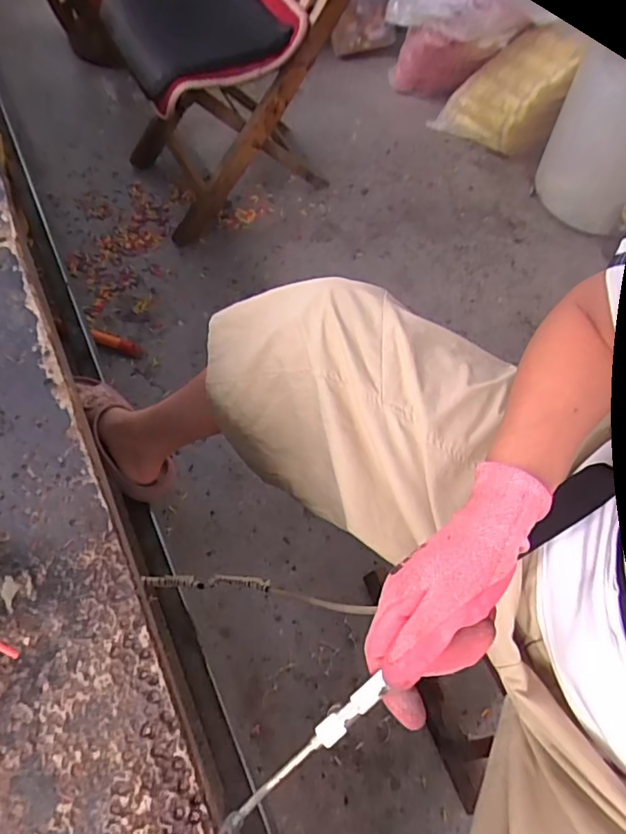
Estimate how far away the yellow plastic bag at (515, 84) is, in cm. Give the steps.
Opposite edges: (551, 27), (495, 153)
Physical span: about 35.6 cm
Span in the image = sqrt((551 - 495)^2 + (153 - 27)^2) = 138 px
Focal length: about 540 px
Depth = focal length * physical span / span in the image = 540 * 35.6 / 138 = 139.3 cm
